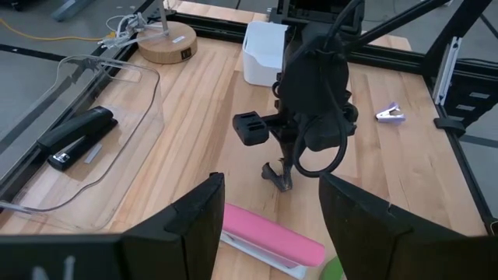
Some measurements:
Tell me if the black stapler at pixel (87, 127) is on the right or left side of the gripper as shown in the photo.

Left.

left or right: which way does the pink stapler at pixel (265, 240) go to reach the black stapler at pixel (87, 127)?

Left.

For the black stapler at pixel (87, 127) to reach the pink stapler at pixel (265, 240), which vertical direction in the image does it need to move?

Down.

